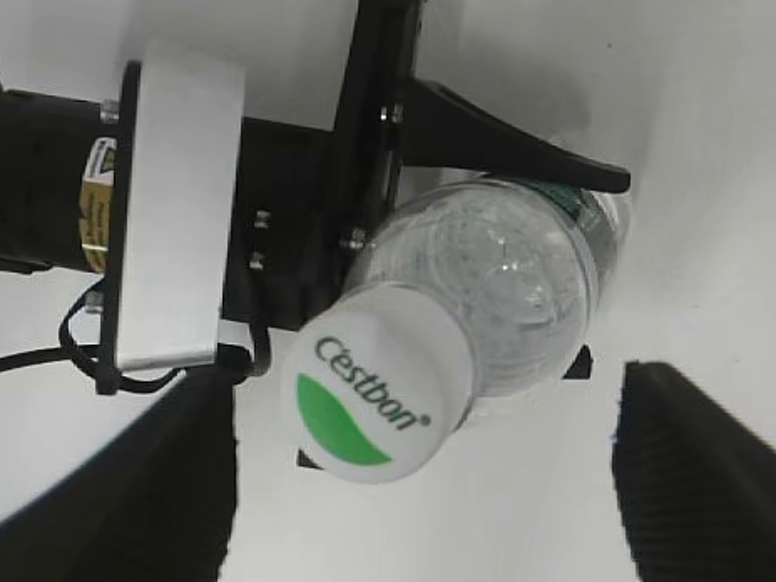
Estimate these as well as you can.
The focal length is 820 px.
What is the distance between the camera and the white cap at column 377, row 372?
about 14.7cm
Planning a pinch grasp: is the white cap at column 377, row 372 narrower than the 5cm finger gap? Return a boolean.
true
